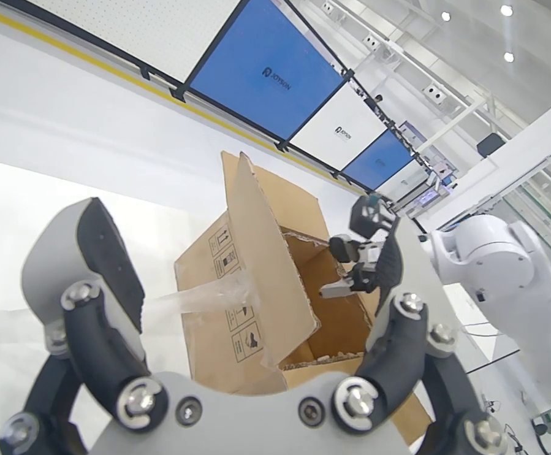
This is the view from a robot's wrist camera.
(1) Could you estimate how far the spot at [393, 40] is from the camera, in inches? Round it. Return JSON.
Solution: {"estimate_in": 251}
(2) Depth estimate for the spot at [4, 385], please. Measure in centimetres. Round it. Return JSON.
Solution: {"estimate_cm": 27}
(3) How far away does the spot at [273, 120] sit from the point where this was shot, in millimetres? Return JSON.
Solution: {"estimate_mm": 2980}
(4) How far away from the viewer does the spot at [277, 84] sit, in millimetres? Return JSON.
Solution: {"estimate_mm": 2654}
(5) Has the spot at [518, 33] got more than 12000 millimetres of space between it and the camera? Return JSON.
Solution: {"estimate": false}
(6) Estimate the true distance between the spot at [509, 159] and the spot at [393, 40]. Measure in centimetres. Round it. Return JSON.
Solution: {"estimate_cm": 373}
